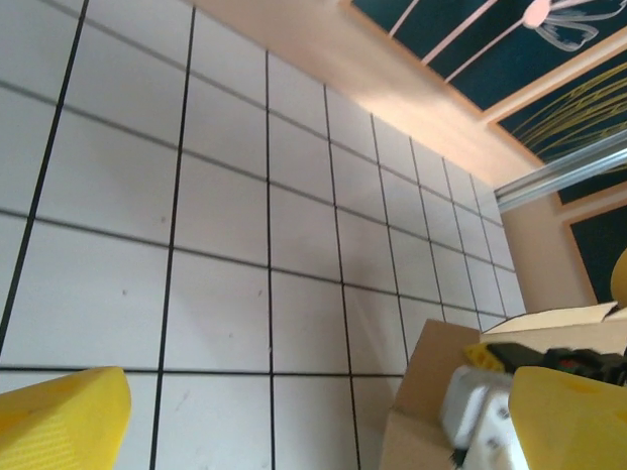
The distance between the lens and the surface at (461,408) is 0.234 m.
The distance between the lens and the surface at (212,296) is 0.344 m.
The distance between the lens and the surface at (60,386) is 0.079 m.
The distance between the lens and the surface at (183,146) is 0.380 m.
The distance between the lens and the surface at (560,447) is 0.076 m.
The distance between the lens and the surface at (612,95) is 0.631 m.
